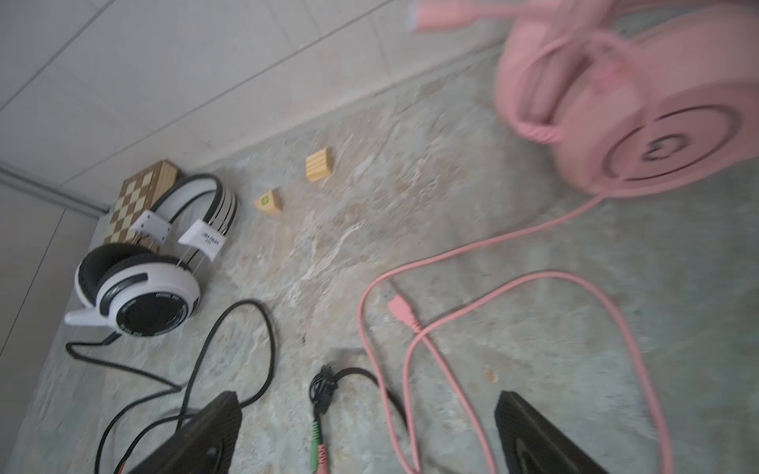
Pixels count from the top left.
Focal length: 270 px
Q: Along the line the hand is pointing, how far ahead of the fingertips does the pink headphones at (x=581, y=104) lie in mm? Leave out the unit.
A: 112
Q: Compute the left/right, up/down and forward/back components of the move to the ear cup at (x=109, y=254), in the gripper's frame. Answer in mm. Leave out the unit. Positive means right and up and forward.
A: [-324, -64, +247]
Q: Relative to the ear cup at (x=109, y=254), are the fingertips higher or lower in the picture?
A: lower
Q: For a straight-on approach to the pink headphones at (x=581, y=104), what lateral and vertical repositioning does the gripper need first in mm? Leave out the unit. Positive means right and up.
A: [+128, +91]
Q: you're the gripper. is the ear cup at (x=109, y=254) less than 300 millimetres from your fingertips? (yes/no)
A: no
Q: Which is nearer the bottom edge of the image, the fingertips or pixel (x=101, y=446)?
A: pixel (x=101, y=446)
